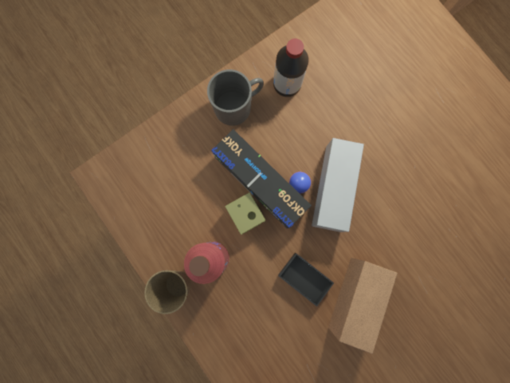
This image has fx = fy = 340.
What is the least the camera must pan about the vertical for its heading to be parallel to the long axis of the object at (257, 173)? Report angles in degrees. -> 45
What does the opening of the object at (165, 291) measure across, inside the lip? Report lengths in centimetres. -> 7
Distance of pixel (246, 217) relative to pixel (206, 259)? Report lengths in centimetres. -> 15
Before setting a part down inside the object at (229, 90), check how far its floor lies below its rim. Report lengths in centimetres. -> 9
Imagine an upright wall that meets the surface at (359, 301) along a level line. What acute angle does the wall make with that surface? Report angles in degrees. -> 90
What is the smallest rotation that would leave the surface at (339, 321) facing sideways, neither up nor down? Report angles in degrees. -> 0
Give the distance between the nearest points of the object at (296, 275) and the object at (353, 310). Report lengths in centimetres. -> 2
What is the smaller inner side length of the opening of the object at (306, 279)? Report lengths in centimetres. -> 5
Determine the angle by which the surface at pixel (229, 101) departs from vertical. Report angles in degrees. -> 90
